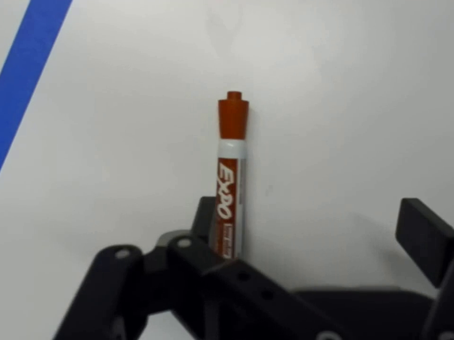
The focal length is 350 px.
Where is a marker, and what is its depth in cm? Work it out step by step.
Location: (232, 106)
Edges: (217, 174), (244, 175)
Size in pixels = sqrt((244 - 217)**2 + (175 - 174)**2) = 27 px
Physical size ~ 1.7 cm
Distance = focal length * physical size / size in pixels = 350 * 1.7 / 27 = 22.0 cm
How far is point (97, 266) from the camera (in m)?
0.10
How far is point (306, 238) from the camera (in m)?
0.22
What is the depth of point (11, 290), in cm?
23.0
